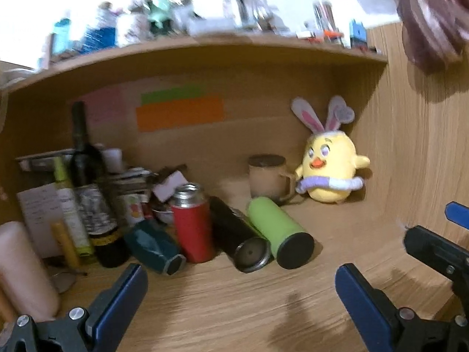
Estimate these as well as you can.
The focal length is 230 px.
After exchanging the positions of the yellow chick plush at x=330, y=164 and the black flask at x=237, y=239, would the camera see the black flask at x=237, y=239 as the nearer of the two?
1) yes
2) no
2
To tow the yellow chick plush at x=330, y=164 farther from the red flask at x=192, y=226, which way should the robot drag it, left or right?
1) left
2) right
2
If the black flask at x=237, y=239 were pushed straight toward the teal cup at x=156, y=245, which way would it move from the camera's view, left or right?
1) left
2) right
1
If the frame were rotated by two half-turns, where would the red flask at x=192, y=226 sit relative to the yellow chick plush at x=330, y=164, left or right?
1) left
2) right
1
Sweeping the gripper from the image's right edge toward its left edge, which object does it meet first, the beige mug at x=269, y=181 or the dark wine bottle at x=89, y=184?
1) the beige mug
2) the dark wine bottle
1
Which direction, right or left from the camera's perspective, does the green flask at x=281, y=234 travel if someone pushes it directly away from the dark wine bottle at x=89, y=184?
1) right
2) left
1
